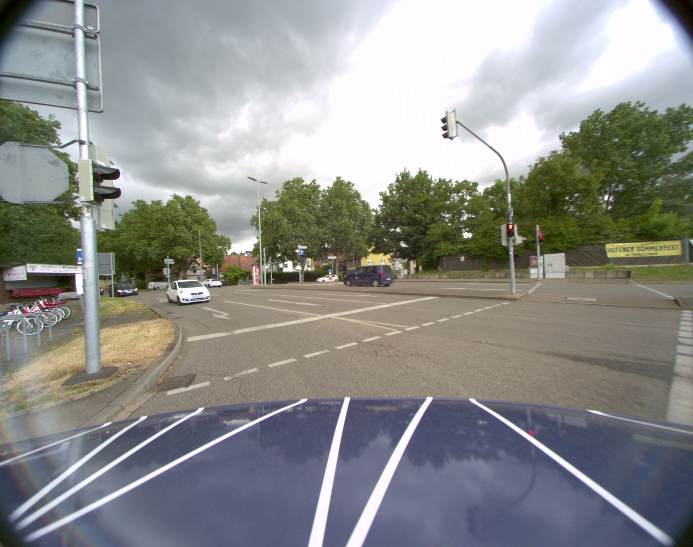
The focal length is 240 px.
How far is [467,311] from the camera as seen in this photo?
9017 mm

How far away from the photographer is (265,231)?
1988 inches

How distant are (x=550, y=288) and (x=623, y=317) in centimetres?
824

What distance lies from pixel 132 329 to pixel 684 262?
32031mm

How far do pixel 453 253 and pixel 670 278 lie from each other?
1400cm

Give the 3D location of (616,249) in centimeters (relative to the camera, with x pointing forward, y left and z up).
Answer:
(1793, -1979, 197)

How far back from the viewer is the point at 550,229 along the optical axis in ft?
62.0

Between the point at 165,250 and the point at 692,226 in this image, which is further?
the point at 165,250

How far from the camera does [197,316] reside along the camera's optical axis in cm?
1092

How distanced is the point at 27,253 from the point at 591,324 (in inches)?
1335

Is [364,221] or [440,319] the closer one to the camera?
[440,319]

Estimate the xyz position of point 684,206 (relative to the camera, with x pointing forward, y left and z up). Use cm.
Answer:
(1833, -2535, 525)

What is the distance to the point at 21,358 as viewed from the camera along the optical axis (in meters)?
5.79

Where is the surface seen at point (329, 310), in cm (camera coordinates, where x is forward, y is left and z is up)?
(1056, 79, -149)

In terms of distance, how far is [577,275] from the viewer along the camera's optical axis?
17.1 meters

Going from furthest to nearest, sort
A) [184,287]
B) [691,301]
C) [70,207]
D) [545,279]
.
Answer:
[545,279] > [184,287] > [691,301] > [70,207]

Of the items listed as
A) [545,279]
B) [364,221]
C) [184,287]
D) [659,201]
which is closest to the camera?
[184,287]

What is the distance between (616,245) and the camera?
17.9 m

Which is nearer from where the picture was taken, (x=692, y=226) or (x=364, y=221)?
(x=692, y=226)

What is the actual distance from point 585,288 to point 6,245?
130 ft

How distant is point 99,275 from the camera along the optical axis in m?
17.8

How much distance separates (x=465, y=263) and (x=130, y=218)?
6873cm

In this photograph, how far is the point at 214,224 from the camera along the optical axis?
2135 inches
